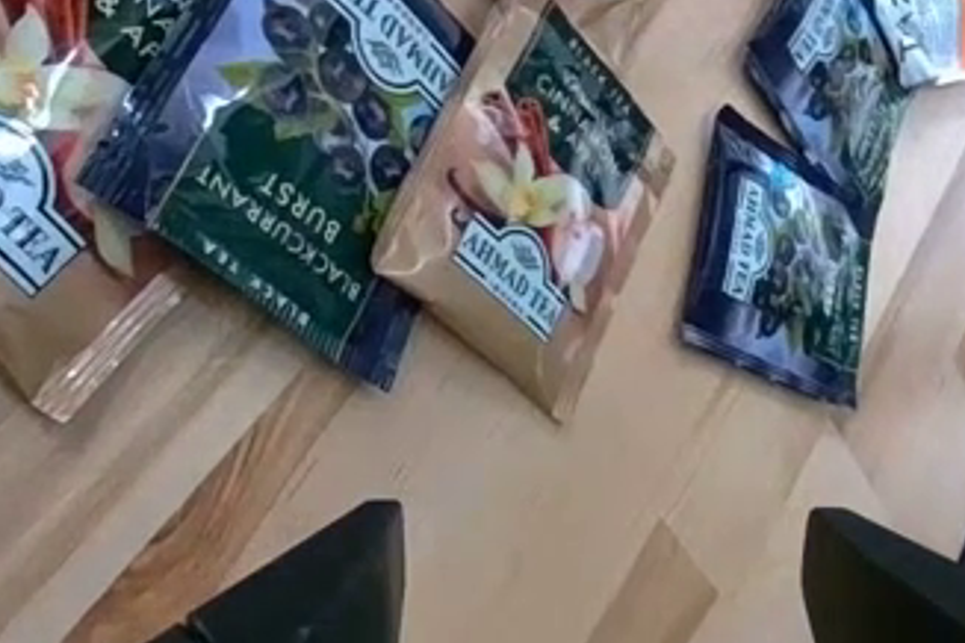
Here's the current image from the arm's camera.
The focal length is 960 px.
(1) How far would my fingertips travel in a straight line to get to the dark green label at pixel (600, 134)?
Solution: 5.3 inches.
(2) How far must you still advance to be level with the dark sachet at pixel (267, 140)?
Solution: 2.9 inches.
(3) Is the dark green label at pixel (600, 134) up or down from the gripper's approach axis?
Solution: Up.
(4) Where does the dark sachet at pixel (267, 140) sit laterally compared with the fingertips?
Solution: Left by 2.3 inches.
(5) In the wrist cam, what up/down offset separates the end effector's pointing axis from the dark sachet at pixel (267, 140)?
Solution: Up by 1.6 inches.
